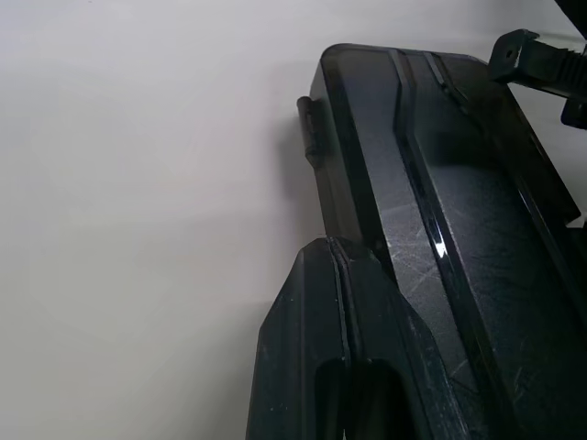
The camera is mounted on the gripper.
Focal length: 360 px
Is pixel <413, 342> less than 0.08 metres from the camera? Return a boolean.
True
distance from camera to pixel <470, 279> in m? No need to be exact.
0.09 metres.
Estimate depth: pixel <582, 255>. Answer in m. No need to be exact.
0.11 metres.
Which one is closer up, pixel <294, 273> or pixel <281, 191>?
Pixel <294, 273>.
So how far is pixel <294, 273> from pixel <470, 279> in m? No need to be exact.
0.05 metres.
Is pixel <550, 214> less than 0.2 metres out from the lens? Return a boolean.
True
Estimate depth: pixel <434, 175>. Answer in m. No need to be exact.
0.11 metres.
